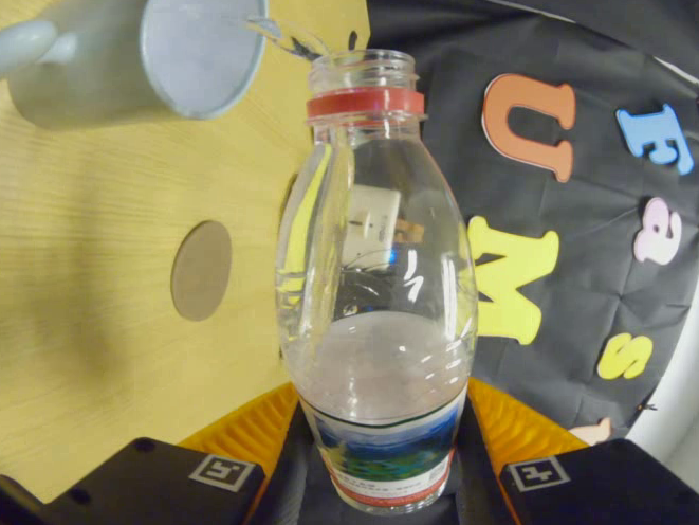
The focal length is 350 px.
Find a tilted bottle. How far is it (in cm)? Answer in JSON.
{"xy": [375, 275], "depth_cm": 8.5}
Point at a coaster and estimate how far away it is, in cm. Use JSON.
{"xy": [201, 269], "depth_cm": 34.4}
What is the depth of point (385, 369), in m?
0.09
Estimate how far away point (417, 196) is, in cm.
8.7
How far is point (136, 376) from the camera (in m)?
0.24
